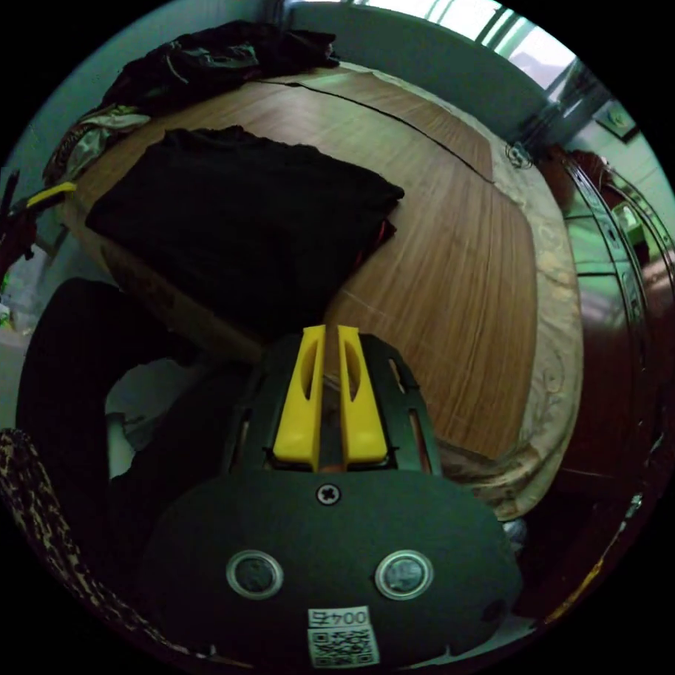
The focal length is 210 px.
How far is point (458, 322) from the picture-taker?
276 mm

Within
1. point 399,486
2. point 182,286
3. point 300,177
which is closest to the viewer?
point 399,486

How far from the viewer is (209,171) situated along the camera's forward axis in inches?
8.88

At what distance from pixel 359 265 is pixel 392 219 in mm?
112

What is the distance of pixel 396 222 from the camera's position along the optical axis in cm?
28.7

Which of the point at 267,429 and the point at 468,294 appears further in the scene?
the point at 468,294

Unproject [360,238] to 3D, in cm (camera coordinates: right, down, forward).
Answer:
(2.9, -12.6, 24.3)

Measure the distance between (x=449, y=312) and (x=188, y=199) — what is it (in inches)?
16.35

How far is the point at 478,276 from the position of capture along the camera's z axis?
0.307 meters

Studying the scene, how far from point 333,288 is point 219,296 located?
128 mm

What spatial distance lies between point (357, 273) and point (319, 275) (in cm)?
5.4

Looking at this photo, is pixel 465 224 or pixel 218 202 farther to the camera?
pixel 465 224

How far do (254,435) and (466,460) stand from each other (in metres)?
0.332

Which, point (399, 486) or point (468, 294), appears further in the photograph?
point (468, 294)

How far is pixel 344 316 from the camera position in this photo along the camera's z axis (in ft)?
0.783

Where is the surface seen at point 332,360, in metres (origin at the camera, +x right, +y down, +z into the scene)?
(-0.006, 0.025, 0.222)

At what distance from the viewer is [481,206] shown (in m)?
0.363

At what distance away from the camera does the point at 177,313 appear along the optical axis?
23.2 centimetres

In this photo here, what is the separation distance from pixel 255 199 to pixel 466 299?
348 mm

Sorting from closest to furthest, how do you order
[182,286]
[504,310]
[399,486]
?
1. [399,486]
2. [182,286]
3. [504,310]

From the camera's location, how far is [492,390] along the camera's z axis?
266mm

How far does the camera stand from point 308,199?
0.247 m

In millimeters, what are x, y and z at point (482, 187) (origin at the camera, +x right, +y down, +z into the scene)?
(399, -409, 389)
